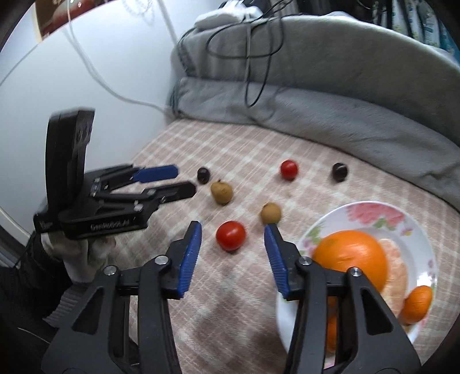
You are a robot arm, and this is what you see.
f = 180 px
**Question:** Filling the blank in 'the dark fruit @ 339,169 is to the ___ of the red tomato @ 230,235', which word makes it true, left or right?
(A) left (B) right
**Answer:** B

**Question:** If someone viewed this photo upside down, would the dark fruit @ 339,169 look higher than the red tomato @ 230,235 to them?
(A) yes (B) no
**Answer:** B

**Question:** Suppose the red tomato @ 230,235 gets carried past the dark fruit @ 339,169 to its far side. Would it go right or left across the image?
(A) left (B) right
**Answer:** B

